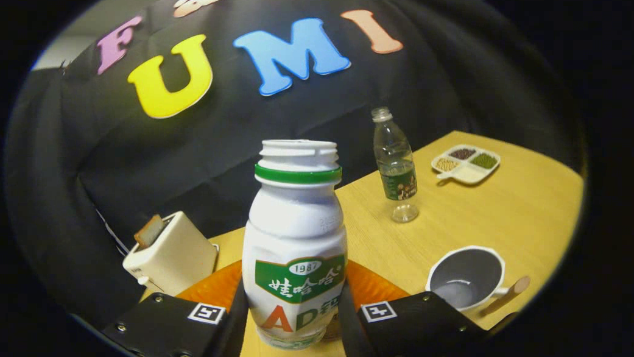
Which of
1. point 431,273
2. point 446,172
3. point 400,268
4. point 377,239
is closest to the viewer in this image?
point 431,273

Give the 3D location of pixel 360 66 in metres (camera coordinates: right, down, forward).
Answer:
(0.159, -0.437, 0.574)

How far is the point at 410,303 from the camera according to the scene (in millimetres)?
68

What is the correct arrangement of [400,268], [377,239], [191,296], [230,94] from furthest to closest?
[230,94], [377,239], [400,268], [191,296]

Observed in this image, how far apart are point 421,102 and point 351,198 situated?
536 millimetres

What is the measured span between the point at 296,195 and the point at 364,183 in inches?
18.83

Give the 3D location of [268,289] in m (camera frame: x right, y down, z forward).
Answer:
(-0.023, 0.065, 0.085)

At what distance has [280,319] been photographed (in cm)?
8.8

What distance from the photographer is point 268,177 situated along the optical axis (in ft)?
0.280

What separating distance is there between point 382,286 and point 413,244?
0.221m

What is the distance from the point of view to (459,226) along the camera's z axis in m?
0.266

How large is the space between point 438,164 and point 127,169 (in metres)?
0.977

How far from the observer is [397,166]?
0.976ft

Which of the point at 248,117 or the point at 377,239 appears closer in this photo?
the point at 377,239

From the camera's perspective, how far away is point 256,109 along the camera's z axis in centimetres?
53.6

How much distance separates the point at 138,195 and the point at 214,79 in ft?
1.736

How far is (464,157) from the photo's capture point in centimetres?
42.9

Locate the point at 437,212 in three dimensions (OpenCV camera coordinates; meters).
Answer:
(0.229, 0.071, 0.323)

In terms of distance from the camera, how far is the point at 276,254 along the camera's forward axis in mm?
82

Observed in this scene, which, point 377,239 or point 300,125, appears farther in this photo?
point 300,125

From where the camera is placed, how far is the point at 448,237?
0.847ft

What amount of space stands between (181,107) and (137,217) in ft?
1.644

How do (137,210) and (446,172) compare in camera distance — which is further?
(137,210)
